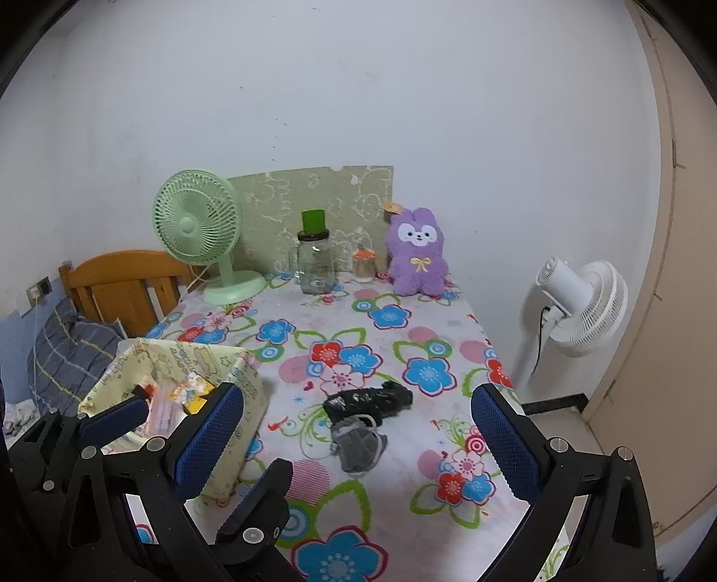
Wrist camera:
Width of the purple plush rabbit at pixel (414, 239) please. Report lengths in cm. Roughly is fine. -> ~12 centimetres
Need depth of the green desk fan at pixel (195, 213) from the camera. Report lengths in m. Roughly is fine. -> ~0.46 metres
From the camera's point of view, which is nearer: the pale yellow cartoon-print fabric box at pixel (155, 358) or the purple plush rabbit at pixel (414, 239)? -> the pale yellow cartoon-print fabric box
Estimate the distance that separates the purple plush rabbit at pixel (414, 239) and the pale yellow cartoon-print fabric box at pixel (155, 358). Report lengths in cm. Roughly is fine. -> ~56 centimetres
